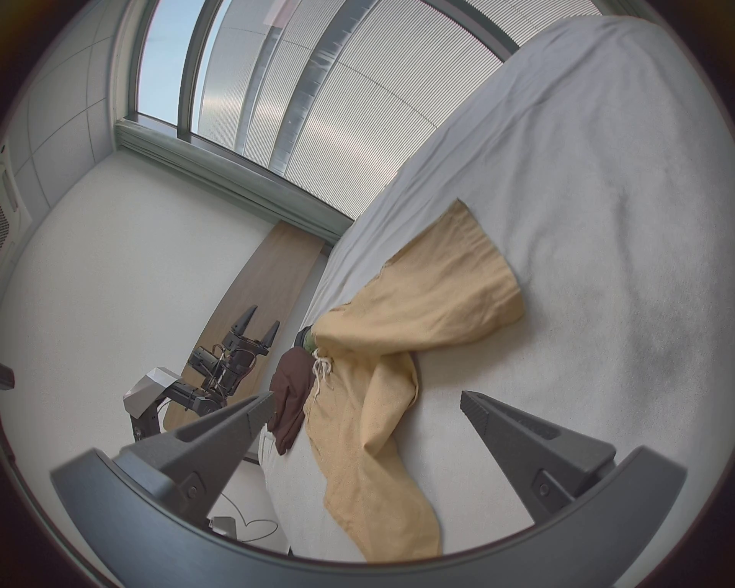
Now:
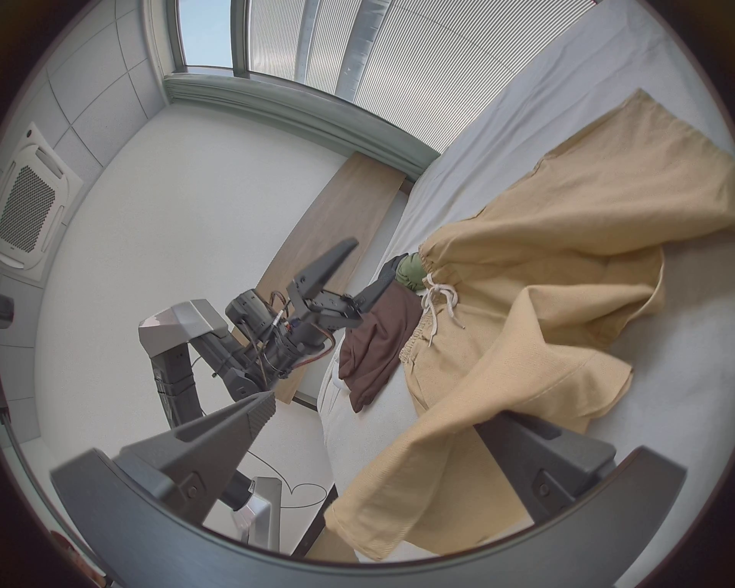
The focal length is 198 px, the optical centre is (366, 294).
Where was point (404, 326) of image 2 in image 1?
[307, 387]
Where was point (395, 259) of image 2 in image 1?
[305, 329]
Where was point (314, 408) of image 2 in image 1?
[256, 462]
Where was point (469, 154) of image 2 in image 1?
[363, 236]
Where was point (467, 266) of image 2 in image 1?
[331, 349]
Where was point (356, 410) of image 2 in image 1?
[281, 453]
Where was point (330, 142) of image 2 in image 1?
[259, 211]
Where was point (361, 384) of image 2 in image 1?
[282, 433]
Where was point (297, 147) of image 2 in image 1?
[228, 214]
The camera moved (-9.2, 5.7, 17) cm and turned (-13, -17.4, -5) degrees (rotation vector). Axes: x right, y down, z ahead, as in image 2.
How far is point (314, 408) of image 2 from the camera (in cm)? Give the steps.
In image 1: (256, 462)
Lens distortion: too large to triangulate
Depth by eye: about 80.9 cm
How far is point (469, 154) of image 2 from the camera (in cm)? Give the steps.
In image 1: (363, 236)
Lens distortion: too large to triangulate
Depth by eye: about 52.4 cm
